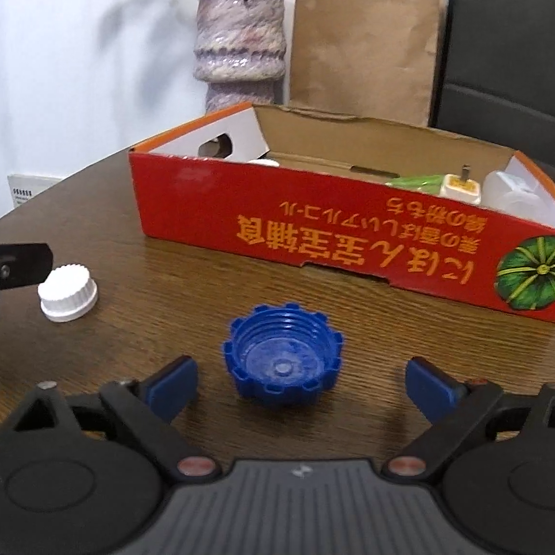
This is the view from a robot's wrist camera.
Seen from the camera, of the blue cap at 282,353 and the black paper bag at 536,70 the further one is the black paper bag.
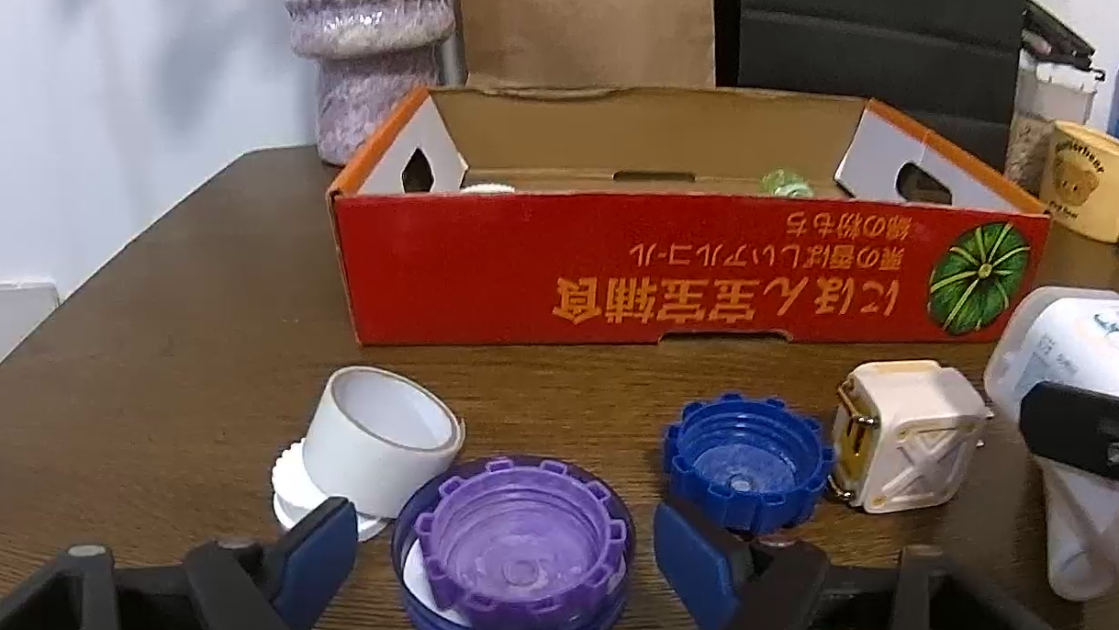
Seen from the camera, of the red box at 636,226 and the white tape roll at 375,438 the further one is the red box.
